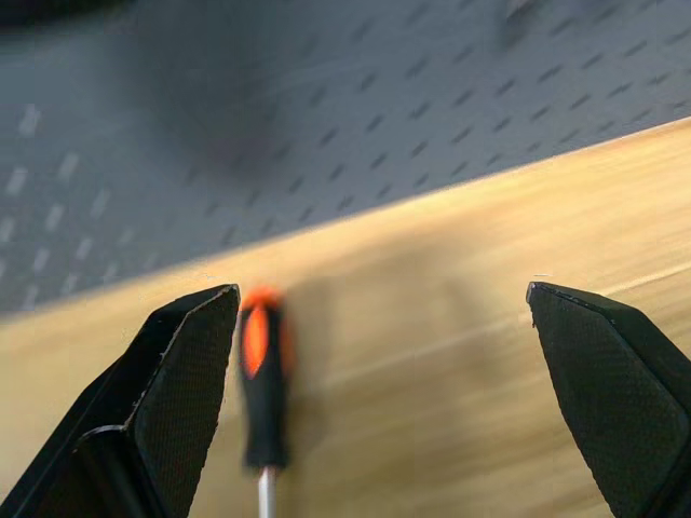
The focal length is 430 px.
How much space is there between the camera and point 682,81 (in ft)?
0.768

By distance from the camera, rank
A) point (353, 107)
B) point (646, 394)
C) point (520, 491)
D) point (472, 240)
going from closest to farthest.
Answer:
point (646, 394), point (520, 491), point (353, 107), point (472, 240)

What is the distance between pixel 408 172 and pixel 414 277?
0.062 m

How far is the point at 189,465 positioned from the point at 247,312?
136mm

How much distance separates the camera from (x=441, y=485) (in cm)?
16.8

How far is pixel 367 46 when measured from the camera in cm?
17.7

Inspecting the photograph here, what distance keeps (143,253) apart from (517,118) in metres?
0.220

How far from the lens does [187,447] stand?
0.073m

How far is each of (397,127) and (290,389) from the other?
0.458ft

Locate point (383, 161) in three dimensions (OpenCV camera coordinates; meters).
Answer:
(0.022, -0.055, 0.231)

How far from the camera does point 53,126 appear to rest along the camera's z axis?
163 millimetres

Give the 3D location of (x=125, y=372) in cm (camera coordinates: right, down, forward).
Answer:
(-3.3, 1.7, 6.5)

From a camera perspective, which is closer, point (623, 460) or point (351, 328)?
point (623, 460)

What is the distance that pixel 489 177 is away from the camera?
10.21 inches

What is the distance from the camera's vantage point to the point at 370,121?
0.684 feet

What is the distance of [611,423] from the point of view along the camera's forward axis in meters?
0.073

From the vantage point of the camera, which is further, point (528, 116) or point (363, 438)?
point (528, 116)

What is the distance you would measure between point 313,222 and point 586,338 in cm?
18.7

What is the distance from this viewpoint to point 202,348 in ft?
0.267

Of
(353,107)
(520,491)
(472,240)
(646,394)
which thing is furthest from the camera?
(472,240)

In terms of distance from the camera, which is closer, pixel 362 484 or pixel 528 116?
pixel 362 484

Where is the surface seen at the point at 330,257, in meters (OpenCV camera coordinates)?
(-0.007, -0.002, 0.241)

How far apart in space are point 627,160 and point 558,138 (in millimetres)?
45
